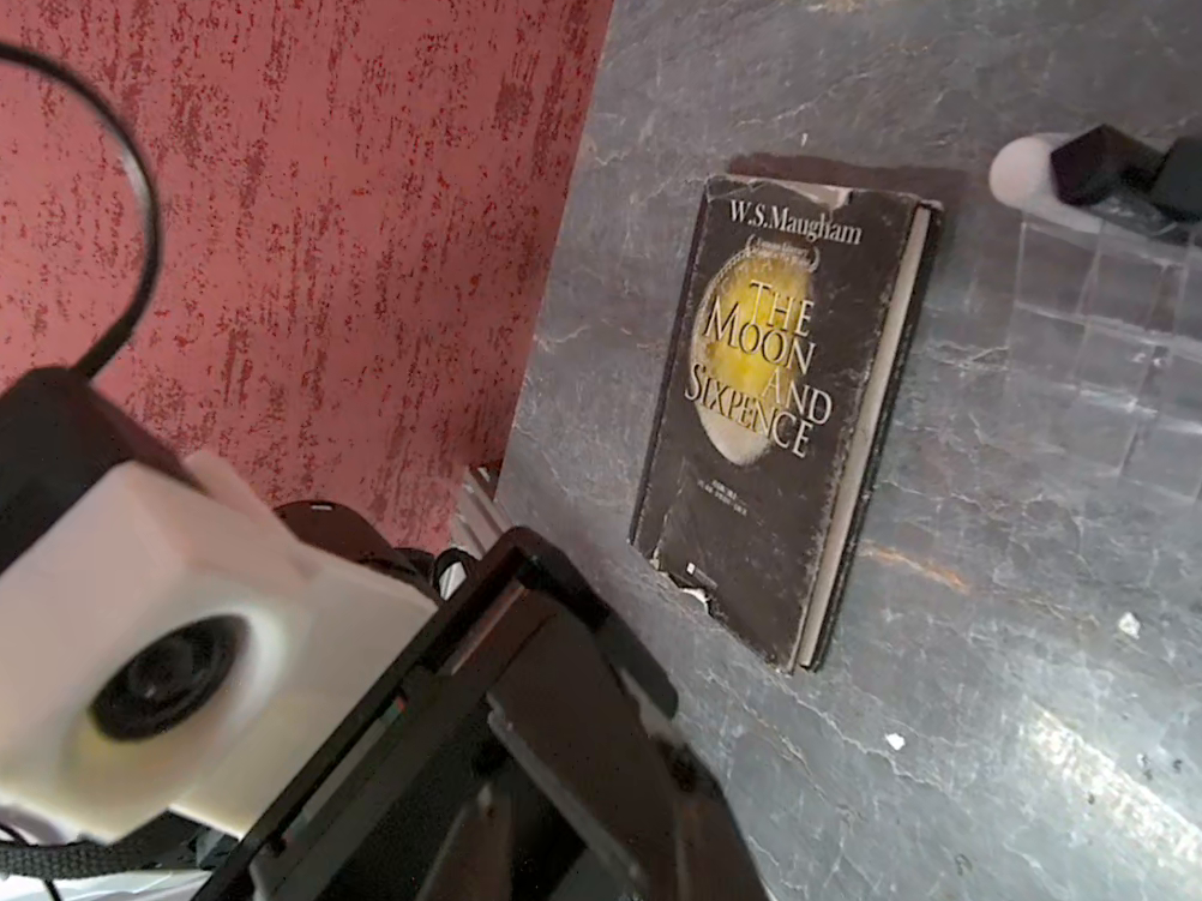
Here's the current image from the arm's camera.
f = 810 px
Let me know the length of the book near <806, 269>.
8.4 inches
